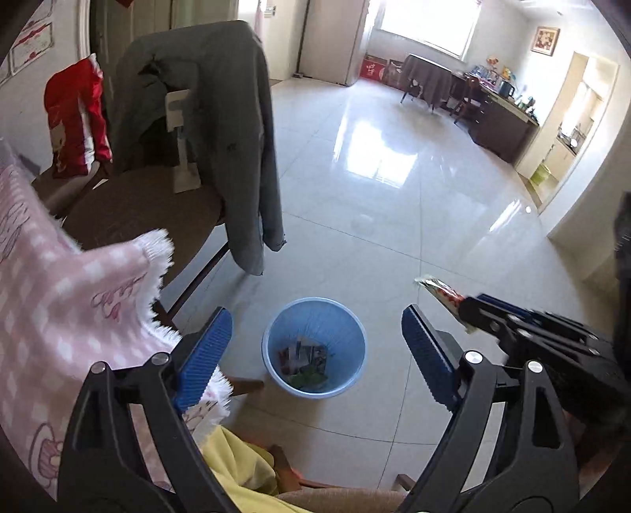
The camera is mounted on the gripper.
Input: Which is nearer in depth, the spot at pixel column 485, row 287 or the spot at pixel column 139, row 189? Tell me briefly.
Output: the spot at pixel column 139, row 189
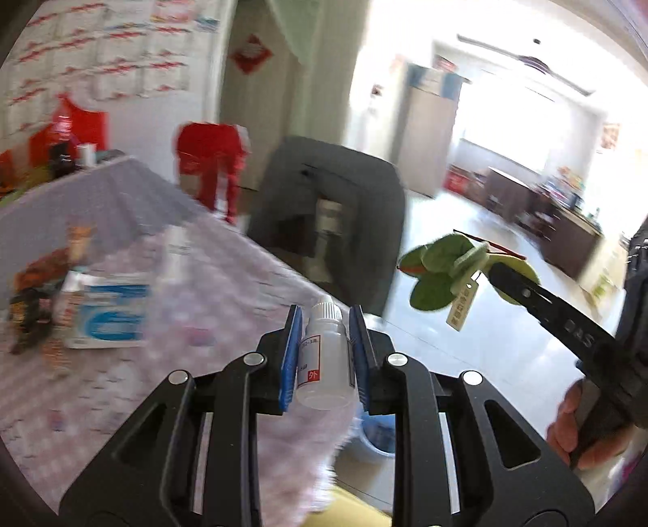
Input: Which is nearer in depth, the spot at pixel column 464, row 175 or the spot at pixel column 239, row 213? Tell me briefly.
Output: the spot at pixel column 239, row 213
